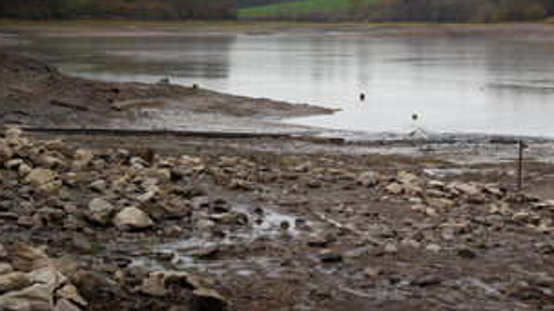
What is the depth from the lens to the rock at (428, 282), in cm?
987.5
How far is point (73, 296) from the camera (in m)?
7.793
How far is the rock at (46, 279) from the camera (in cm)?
786.7
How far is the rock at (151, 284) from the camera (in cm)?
841.4
